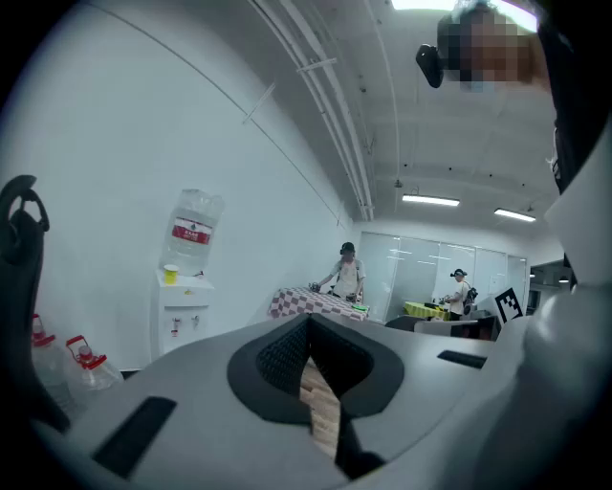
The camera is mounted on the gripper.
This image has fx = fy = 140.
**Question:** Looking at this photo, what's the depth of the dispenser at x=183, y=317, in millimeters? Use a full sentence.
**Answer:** From the lens, the dispenser at x=183, y=317 is about 567 millimeters away.

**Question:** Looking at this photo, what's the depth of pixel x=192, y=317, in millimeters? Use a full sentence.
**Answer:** From the lens, pixel x=192, y=317 is about 614 millimeters away.

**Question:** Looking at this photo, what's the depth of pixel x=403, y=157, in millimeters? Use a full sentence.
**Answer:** From the lens, pixel x=403, y=157 is about 2619 millimeters away.

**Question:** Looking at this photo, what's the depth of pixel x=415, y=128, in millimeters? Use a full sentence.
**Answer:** From the lens, pixel x=415, y=128 is about 1833 millimeters away.

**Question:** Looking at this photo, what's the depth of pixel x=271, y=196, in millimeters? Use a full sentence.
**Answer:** From the lens, pixel x=271, y=196 is about 1360 millimeters away.

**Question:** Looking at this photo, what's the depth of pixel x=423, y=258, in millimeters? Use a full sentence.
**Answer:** From the lens, pixel x=423, y=258 is about 3084 millimeters away.

